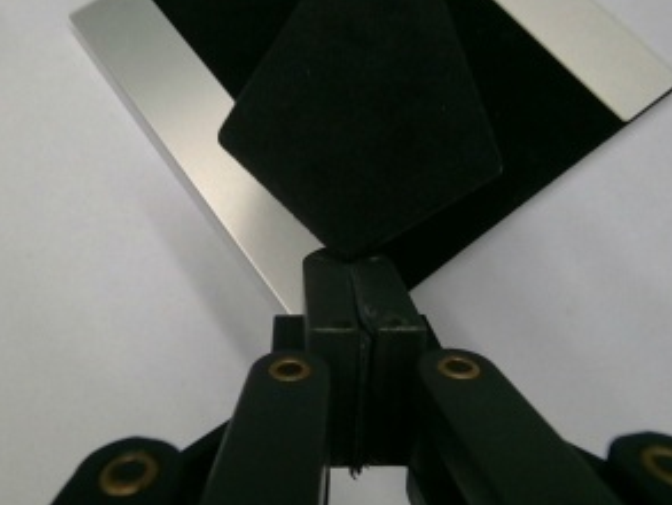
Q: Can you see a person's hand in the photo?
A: No, there isn't one.
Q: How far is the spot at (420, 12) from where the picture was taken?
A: About 0.087 m from the camera.
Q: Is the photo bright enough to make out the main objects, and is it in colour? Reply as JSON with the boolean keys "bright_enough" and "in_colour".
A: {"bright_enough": true, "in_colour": true}
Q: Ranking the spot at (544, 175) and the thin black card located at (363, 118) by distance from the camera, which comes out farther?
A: My answer is the spot at (544, 175).
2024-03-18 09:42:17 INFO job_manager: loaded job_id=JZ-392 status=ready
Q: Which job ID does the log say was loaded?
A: The log says job ID JZ-392 was loaded.
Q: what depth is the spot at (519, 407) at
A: Looks like 0.066 m.
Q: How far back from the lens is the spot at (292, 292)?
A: I'd say 0.160 m.
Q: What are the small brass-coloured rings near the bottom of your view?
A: They are round metal fittings at the joints of your gripper.
